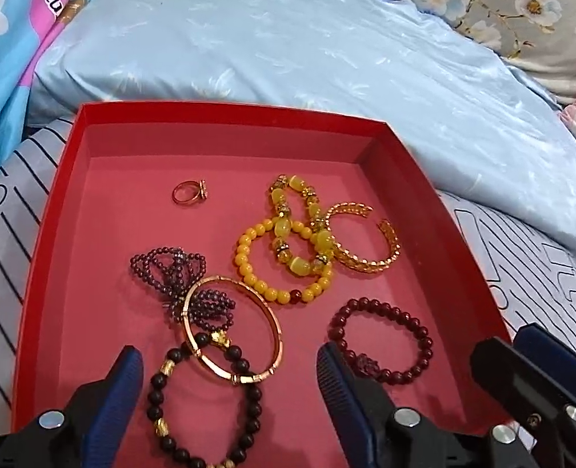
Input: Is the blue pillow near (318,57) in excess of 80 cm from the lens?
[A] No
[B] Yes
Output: [A]
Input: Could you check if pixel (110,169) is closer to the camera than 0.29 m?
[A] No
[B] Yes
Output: [B]
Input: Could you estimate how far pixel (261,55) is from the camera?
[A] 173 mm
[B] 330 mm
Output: [B]
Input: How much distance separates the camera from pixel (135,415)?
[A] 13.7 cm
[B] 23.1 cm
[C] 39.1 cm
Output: [A]
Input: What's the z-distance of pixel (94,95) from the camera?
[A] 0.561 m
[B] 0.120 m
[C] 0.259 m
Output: [C]
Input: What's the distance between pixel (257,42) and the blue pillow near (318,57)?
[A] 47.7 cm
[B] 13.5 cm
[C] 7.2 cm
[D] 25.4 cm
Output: [C]
